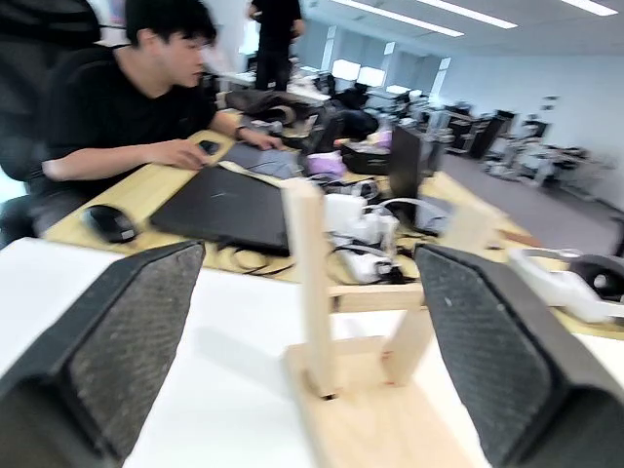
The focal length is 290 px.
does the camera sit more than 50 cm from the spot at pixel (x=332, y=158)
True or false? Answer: True
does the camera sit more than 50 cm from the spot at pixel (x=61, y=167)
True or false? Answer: True
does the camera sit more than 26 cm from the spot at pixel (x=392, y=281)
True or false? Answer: True
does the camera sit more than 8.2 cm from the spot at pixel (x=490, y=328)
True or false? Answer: False
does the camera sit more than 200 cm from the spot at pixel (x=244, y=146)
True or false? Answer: False
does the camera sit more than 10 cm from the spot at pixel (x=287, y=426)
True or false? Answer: True
